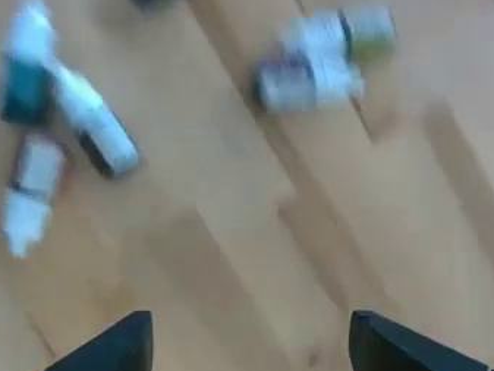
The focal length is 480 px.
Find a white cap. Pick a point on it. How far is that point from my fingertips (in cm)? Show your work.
Where the fingertips would meet: pixel (264, 340), depth ≈ 10.9 cm
White cap: pixel (25, 208), depth ≈ 19.0 cm
Ahead = object depth − fingertip depth = 19.0 − 10.9 = 8.1 cm
Right of the fingertips ≈ -8.7 cm
Down from the fingertips ≈ -3.8 cm
Total distance = √(ahead² + right² + down²) = √(8.1² + (-8.7)² + (-3.8)²) = 12.5 cm
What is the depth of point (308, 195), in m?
0.223
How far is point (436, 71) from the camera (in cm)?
22.7
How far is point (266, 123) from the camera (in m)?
0.217
